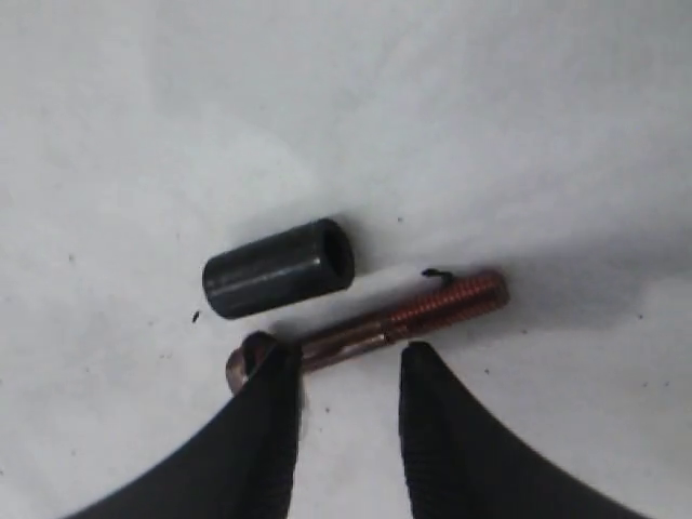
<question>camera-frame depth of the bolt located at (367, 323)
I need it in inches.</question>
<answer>5.3 inches</answer>
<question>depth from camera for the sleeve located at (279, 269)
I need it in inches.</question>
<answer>5.1 inches</answer>
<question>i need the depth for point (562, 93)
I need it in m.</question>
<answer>0.105 meters</answer>
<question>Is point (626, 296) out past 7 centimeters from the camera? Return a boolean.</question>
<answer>true</answer>
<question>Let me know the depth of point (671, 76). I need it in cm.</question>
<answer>9.9 centimeters</answer>
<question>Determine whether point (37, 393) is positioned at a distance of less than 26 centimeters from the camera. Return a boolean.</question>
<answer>true</answer>
